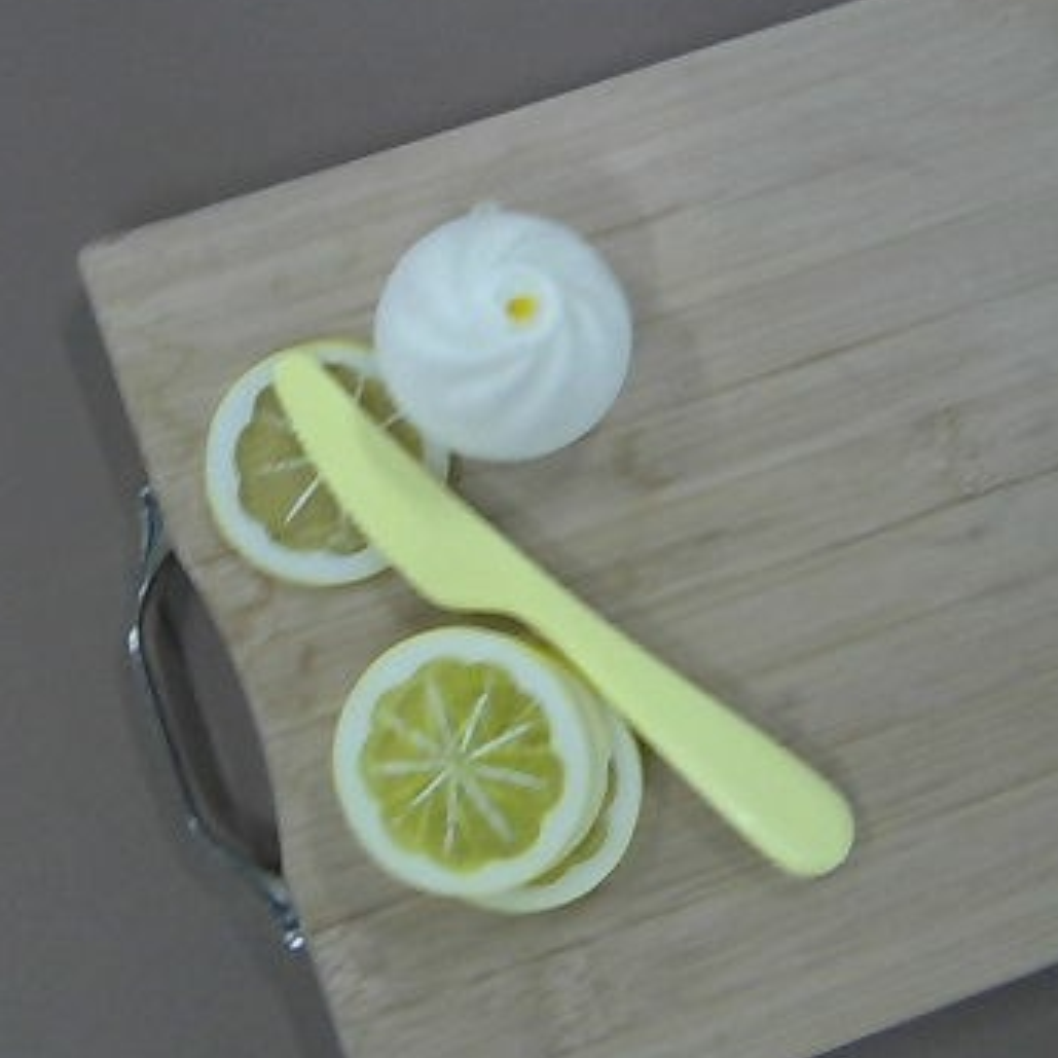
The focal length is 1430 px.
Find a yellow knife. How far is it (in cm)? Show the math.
Position in the image: (436, 538)
Edge pixels: (281, 405), (839, 863)
Size in the image = √((839 − 281)² + (863 − 405)²) = 722 px
Physical size ≈ 16.8 cm
Depth = focal length × physical size / size in the image = 1430 × 16.8 / 722 = 33.3 cm
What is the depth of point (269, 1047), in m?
0.337
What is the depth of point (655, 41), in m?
0.383
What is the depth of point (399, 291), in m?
0.327
